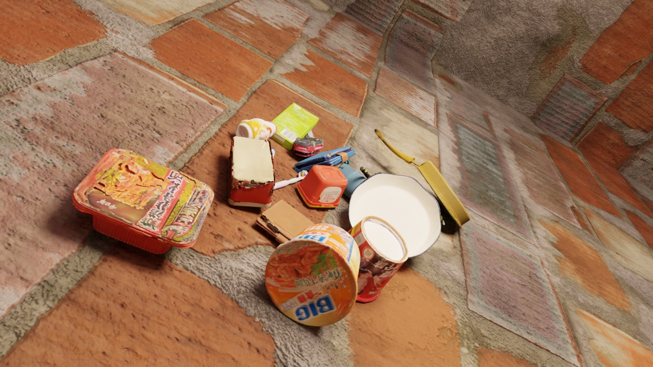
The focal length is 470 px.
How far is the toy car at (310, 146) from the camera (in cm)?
117.9
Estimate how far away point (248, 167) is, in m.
0.902
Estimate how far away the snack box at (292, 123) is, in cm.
122.3
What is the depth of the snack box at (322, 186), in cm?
103.6
